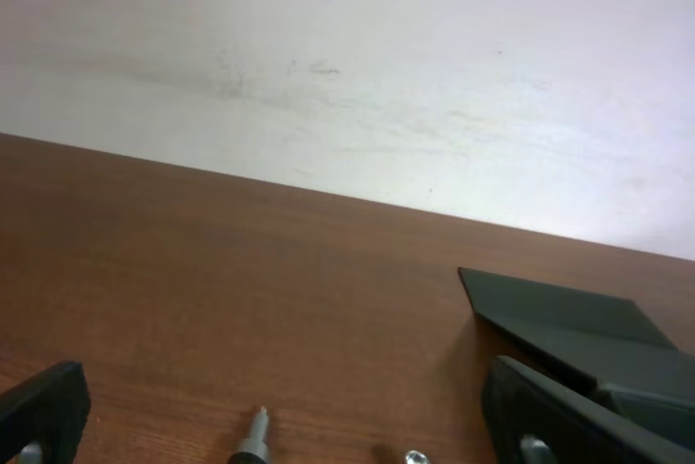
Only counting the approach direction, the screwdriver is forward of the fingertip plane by 3.7 inches.
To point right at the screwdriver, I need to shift 0.8 inches to the left and 5.8 inches down.
